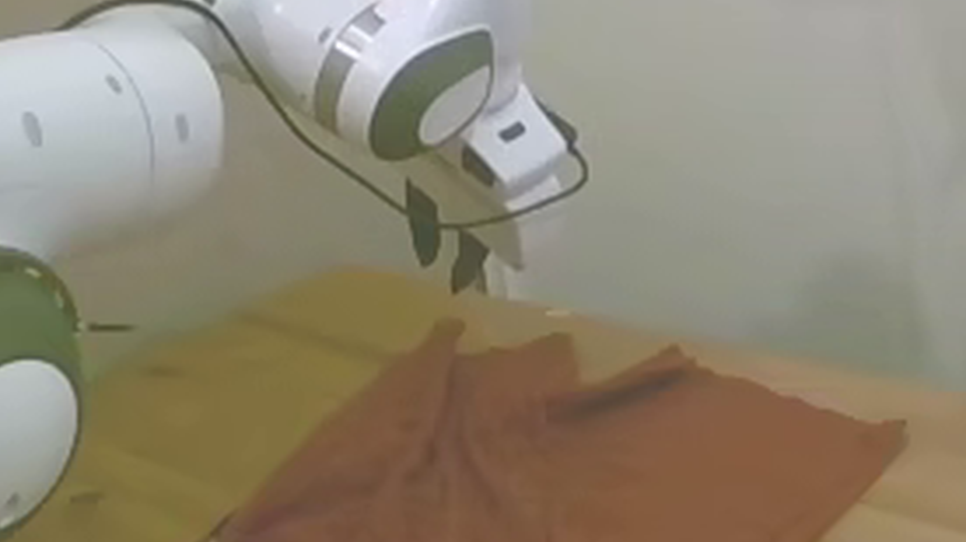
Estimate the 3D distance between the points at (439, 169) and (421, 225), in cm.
9.1
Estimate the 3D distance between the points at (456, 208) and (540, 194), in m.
0.09
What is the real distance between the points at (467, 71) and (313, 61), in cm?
9.6
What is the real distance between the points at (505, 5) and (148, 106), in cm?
31.2
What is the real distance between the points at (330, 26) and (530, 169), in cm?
18.3
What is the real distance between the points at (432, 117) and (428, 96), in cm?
1.9
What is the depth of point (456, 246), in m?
1.08
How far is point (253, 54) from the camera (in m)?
0.88
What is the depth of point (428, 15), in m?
0.86
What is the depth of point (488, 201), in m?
1.00
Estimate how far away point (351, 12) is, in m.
0.86
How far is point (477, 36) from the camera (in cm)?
88.2
